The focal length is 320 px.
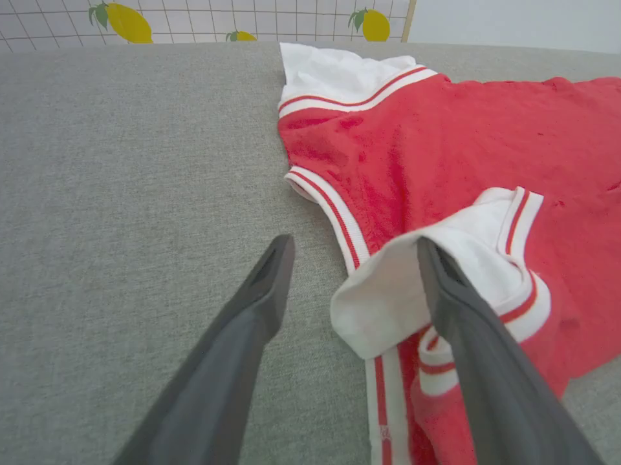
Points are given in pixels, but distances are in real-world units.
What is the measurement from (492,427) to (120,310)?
0.162 meters

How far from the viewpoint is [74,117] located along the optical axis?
242mm

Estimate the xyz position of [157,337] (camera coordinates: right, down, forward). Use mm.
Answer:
(-70, 48, 154)

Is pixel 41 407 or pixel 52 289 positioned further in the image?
pixel 52 289

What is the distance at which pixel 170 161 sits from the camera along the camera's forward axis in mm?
214

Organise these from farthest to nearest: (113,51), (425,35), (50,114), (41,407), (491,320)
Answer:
(425,35)
(113,51)
(50,114)
(41,407)
(491,320)

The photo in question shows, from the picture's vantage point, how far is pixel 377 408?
13.8 cm

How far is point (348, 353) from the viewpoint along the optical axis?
15.0 centimetres

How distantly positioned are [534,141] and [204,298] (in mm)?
269

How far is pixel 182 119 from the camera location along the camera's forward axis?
0.785 feet

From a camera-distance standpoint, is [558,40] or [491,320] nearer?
[491,320]

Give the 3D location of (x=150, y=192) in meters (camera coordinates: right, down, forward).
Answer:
(-0.096, -0.025, 0.199)

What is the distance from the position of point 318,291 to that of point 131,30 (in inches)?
33.88

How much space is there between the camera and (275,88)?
0.891ft

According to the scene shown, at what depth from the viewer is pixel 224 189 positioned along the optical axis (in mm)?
201

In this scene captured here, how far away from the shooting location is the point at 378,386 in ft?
0.466

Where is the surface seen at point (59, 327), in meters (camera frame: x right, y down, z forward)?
(-0.116, 0.044, 0.155)

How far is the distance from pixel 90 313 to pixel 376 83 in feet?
0.802

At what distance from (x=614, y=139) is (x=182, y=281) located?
0.365 m

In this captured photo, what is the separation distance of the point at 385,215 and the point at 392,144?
6.6 cm

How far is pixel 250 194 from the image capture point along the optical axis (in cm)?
19.9

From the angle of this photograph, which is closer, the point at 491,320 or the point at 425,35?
the point at 491,320

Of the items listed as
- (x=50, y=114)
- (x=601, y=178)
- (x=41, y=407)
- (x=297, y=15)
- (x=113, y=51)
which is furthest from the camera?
(x=297, y=15)
